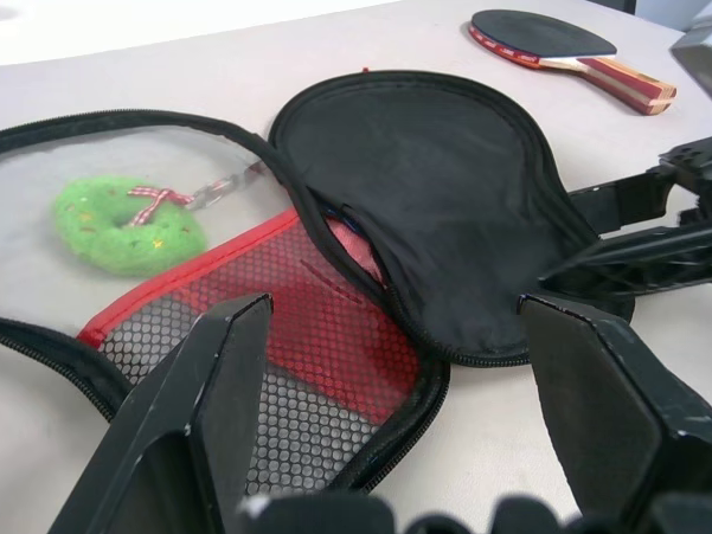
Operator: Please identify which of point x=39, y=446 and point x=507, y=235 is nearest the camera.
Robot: point x=39, y=446
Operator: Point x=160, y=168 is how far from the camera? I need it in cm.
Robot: 28.7 cm
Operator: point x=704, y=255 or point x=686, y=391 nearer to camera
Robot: point x=686, y=391
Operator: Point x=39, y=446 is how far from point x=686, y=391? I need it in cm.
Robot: 18.6 cm
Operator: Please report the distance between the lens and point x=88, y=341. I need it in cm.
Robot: 17.8 cm
